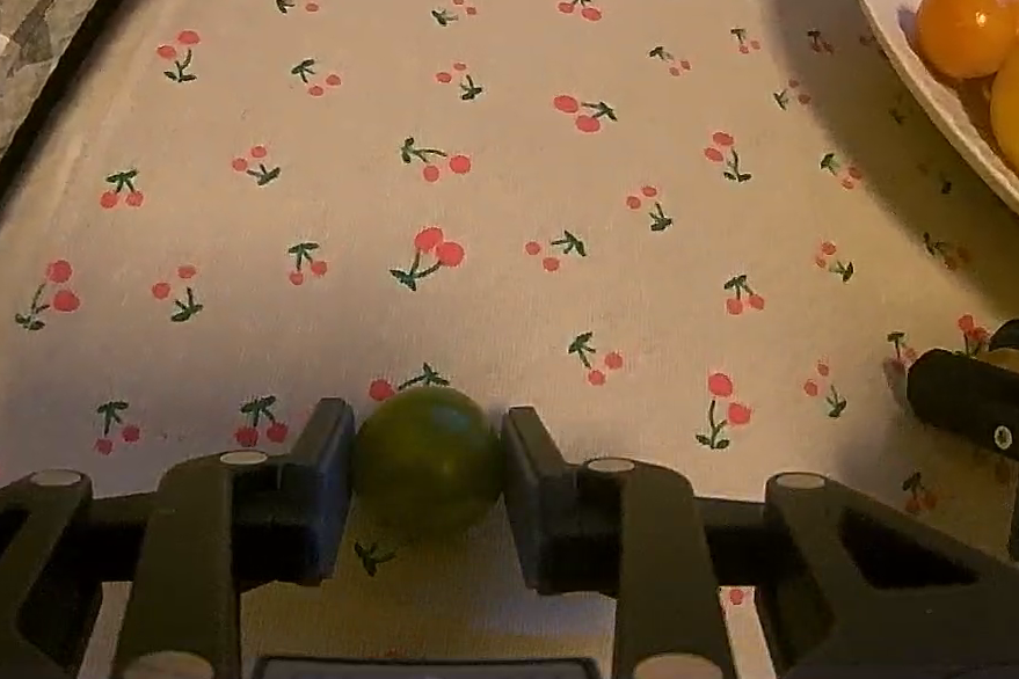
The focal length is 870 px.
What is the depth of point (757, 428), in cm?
18.2
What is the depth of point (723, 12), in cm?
26.8
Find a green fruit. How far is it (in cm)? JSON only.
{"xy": [429, 459], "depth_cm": 14.2}
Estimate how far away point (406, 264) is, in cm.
19.8
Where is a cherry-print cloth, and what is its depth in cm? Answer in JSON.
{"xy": [452, 129], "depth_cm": 22.4}
